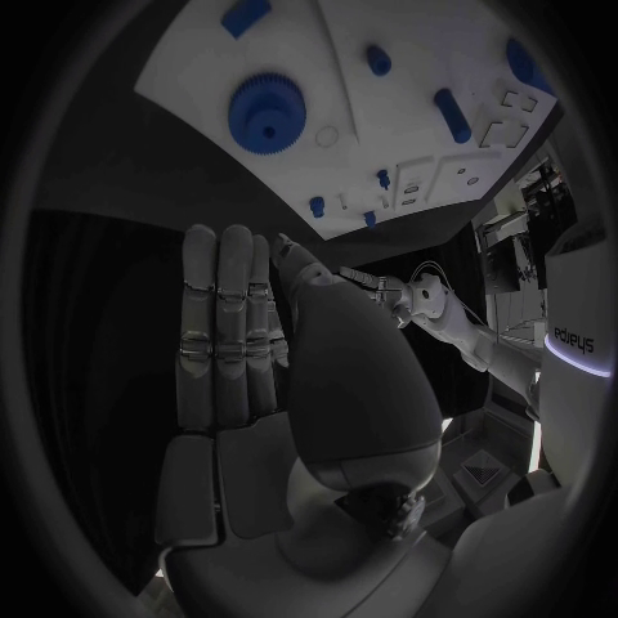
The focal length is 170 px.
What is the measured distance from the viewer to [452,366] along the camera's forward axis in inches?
39.91

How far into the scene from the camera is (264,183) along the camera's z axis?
18.9 centimetres

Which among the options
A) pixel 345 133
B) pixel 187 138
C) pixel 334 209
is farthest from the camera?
pixel 334 209

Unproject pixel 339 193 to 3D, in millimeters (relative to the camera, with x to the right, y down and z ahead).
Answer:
(50, -135, 231)

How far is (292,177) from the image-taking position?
0.184 metres

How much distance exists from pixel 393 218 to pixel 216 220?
1.124 ft

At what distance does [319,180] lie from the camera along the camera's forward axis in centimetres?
19.9

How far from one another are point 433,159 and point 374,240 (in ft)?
0.953

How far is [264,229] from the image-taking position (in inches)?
11.64

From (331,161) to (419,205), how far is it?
0.718 ft

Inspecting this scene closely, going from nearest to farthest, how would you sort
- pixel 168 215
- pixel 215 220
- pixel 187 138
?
1. pixel 187 138
2. pixel 168 215
3. pixel 215 220

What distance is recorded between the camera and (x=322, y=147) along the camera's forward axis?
5.83 inches

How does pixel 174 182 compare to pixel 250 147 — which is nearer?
pixel 250 147

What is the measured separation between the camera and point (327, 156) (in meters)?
0.161

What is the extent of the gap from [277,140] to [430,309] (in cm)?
46.8

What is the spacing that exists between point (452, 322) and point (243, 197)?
553 mm

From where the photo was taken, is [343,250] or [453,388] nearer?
[343,250]

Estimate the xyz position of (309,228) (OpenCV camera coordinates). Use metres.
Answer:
(0.009, -0.126, 0.327)

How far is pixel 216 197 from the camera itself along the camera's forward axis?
18.8 centimetres

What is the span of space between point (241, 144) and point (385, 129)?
0.134 metres

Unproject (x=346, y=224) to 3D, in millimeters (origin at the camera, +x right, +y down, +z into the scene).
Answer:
(86, -137, 333)

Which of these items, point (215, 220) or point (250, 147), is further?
point (215, 220)

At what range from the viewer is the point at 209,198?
0.604 feet
